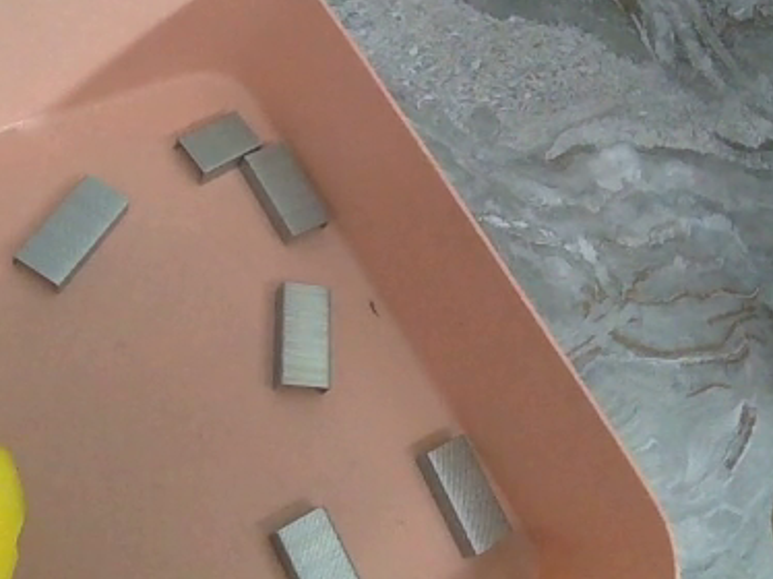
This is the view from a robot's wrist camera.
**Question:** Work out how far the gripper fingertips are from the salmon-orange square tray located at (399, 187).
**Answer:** Approx. 111 mm

